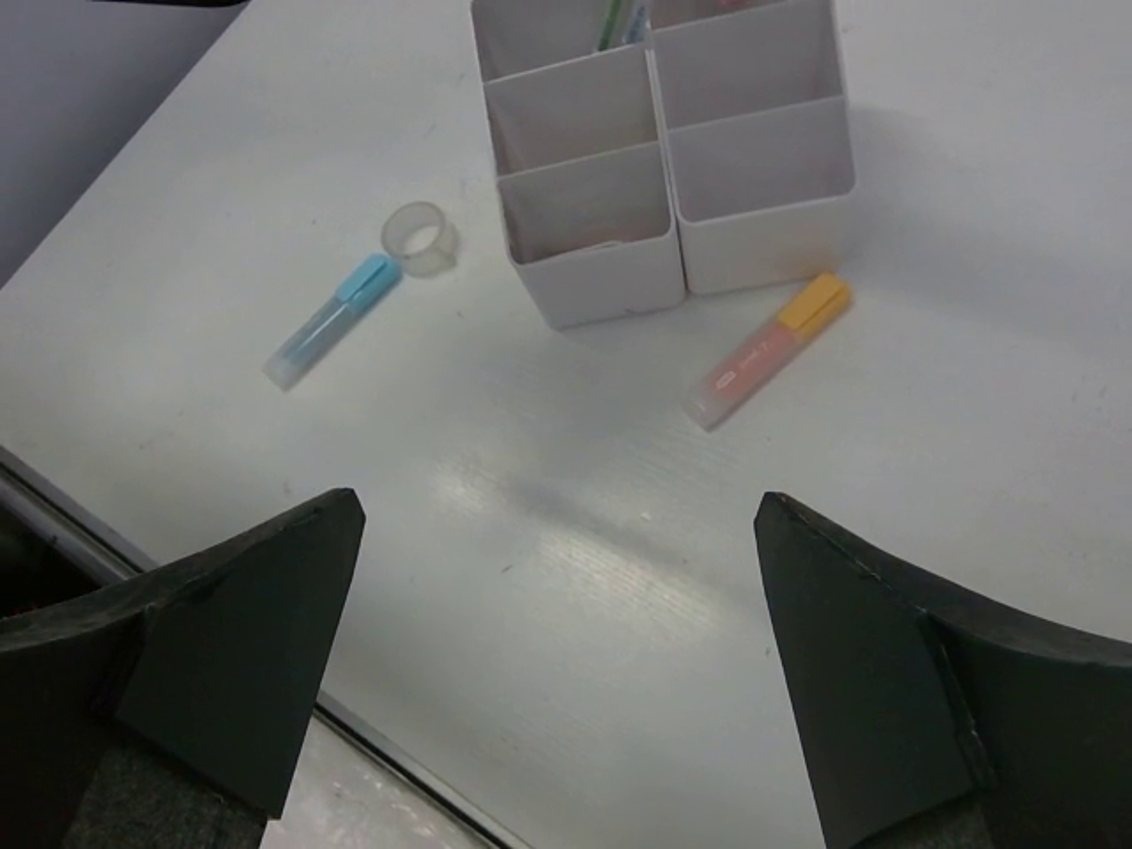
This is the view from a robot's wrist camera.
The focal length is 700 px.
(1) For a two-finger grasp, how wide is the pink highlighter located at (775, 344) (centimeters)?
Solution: Roughly 2.4cm.
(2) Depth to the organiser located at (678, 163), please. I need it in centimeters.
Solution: Somewhere near 37.8cm.
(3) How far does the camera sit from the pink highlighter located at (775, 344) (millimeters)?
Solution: Depth: 391mm.
